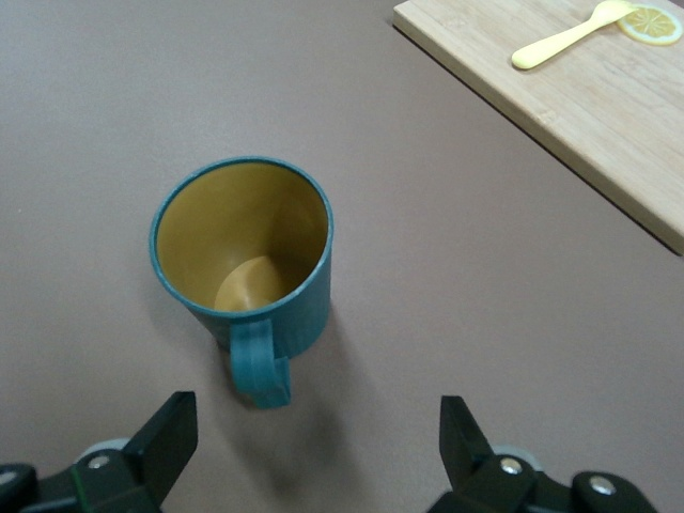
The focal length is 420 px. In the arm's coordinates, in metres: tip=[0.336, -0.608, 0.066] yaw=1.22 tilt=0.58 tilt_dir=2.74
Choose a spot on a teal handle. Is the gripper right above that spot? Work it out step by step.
Teal handle: at (260, 373)
Where the gripper would land: (324, 437)
Error right in the image ~ -0.024 m
Error up in the image ~ 0.017 m
Image right, in the arm's axes = (cos(yaw), sin(yaw)) = (cos(1.22), sin(1.22)) = (0.344, 0.939)
Image up, in the arm's axes = (-sin(yaw), cos(yaw)) = (-0.939, 0.344)
Move = error right * image right + error up * image up = -0.024 * (0.344, 0.939) + 0.017 * (-0.939, 0.344) = (-0.024, -0.017) m
New position = tip + move = (0.336, -0.608) + (-0.024, -0.017) = (0.312, -0.625) m
Distance to move = sqrt((-0.024)**2 + (-0.017)**2) = 0.029 m
Lined up (within 0.02 m)? 0.029 >= 0.02, so no
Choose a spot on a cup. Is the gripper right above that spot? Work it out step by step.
Cup: at (241, 235)
Where the gripper would land: (324, 437)
Error right in the image ~ -0.050 m
Error up in the image ~ 0.111 m
Image right, in the arm's axes = (cos(yaw), sin(yaw)) = (cos(1.22), sin(1.22)) = (0.344, 0.939)
Image up, in the arm's axes = (-sin(yaw), cos(yaw)) = (-0.939, 0.344)
Move = error right * image right + error up * image up = -0.050 * (0.344, 0.939) + 0.111 * (-0.939, 0.344) = (-0.121, -0.009) m
New position = tip + move = (0.336, -0.608) + (-0.121, -0.009) = (0.215, -0.617) m
Distance to move = sqrt((-0.121)**2 + (-0.009)**2) = 0.121 m
Lined up (within 0.02 m)? 0.121 >= 0.02, so no
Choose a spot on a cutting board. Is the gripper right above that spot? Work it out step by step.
Cutting board: at (602, 104)
Where the gripper would land: (324, 437)
Error right in the image ~ 0.230 m
Error up in the image ~ 0.250 m
Image right, in the arm's axes = (cos(yaw), sin(yaw)) = (cos(1.22), sin(1.22)) = (0.344, 0.939)
Image up, in the arm's axes = (-sin(yaw), cos(yaw)) = (-0.939, 0.344)
Move = error right * image right + error up * image up = 0.230 * (0.344, 0.939) + 0.250 * (-0.939, 0.344) = (-0.156, 0.302) m
New position = tip + move = (0.336, -0.608) + (-0.156, 0.302) = (0.180, -0.306) m
Distance to move = sqrt((-0.156)**2 + 0.302**2) = 0.340 m
Lined up (within 0.02 m)? 0.340 >= 0.02, so no
